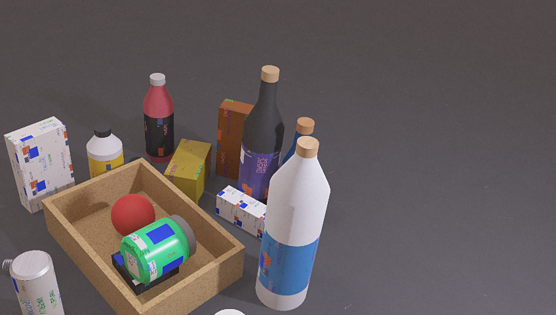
**Camera distance of the box located at (190, 168)? Give it in millimetres. Answer in a sentence.**
Relative to the camera, the box located at (190, 168) sits at a depth of 976 millimeters.

**How long would a straight line from the bottle located at (292, 228) to the box located at (190, 168) be? Give it in millimetres. Answer in a sentence.**
As the crow flies, the bottle located at (292, 228) to the box located at (190, 168) is 328 millimeters.

**I wonder if the bottle located at (292, 228) is further away from the camera than the surface at (75, 178). Write 1 for yes and 0 for no.**
0

**Tell me how far into the scene the surface at (163, 78) sits, measured from the camera. Give it in millimetres. Answer in a sentence.**
Along the camera's viewing axis, the surface at (163, 78) is 1003 millimeters out.

**Please compute the straight-line distance between the surface at (67, 230) and the surface at (177, 50). Give it in millimetres. Answer in a sentence.**
The real-world distance between the surface at (67, 230) and the surface at (177, 50) is approximately 837 millimeters.

**please estimate depth for the surface at (177, 50)
Give it in millimetres. Answer in a sentence.**
The distance from the camera to the surface at (177, 50) is 1530 millimeters.

